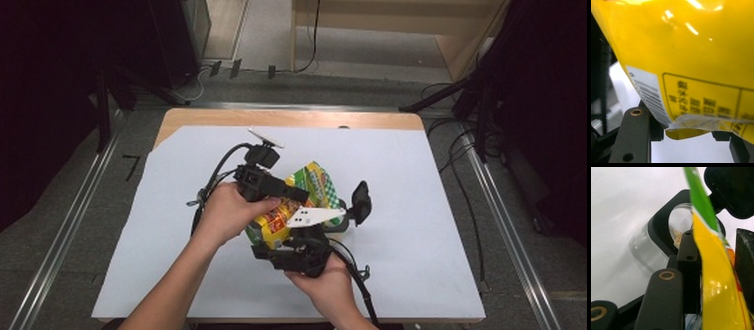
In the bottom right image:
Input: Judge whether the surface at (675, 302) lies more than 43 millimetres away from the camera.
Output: yes
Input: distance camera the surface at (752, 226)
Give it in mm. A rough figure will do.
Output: 371 millimetres
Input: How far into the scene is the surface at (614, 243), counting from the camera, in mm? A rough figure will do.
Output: 246 millimetres
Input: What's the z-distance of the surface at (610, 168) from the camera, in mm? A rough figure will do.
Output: 267 millimetres
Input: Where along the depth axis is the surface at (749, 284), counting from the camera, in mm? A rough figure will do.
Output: 81 millimetres
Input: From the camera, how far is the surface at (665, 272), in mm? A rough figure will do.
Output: 79 millimetres
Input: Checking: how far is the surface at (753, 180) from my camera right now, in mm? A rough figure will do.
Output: 184 millimetres
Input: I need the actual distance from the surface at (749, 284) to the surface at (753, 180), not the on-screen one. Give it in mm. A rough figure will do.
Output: 140 millimetres
